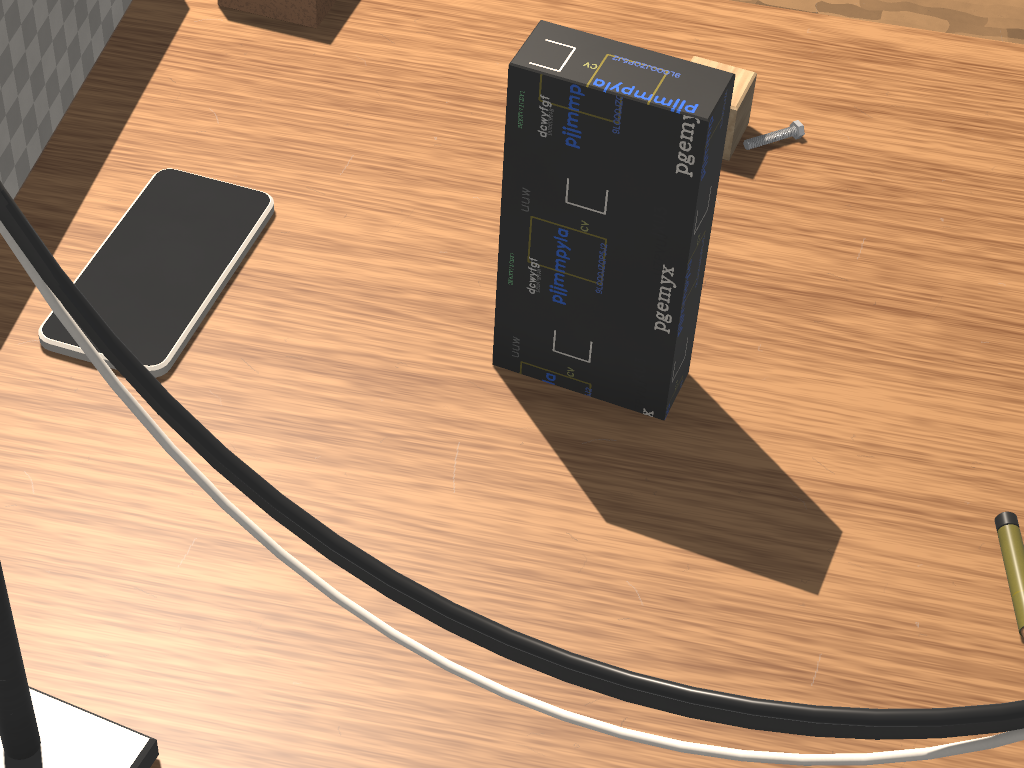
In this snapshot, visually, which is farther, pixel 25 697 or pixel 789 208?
pixel 789 208

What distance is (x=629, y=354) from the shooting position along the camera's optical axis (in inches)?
36.58

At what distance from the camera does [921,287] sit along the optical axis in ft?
3.376

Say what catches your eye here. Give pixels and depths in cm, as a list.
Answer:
- phone [165,265]: 100.2 cm
- box [606,214]: 87.6 cm

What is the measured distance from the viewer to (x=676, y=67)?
2.768ft

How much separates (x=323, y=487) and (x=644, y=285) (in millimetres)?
178

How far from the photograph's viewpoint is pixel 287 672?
835mm

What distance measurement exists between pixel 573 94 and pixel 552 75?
0.012m

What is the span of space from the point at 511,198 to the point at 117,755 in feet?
1.001

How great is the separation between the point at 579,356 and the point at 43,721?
0.310 metres

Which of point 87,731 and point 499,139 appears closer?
point 87,731

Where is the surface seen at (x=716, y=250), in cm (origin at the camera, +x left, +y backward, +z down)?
(-11.0, -104.2, -7.2)

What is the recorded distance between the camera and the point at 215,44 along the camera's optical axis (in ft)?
3.781

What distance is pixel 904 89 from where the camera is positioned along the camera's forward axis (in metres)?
1.152

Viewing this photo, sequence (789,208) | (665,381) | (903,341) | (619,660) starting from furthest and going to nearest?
(789,208)
(903,341)
(665,381)
(619,660)

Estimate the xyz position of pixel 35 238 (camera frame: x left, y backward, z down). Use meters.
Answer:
(0.139, -0.565, -0.043)

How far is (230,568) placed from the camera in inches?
34.40

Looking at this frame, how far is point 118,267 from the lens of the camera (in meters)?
0.999
